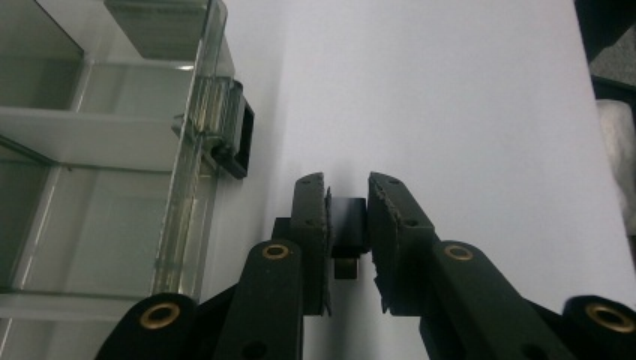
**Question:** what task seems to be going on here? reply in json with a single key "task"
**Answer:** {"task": "picking up a small dark object with the gripper"}

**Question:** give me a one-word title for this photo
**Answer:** gripper

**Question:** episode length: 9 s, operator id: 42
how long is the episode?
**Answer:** 9 s

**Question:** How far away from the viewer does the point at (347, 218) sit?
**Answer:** 9.5 centimetres

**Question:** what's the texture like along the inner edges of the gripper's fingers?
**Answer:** rough and jagged

